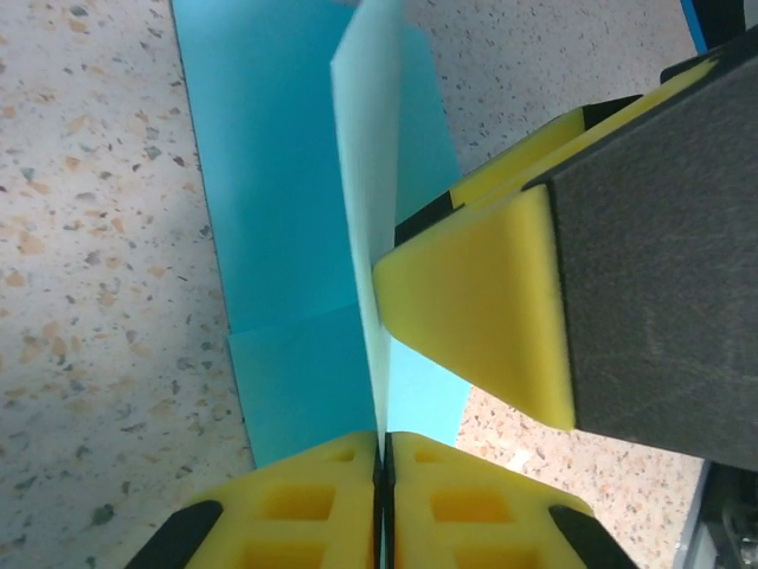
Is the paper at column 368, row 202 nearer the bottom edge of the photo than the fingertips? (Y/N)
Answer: N
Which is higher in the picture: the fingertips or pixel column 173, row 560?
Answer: the fingertips
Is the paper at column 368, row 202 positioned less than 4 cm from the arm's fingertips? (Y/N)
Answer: N
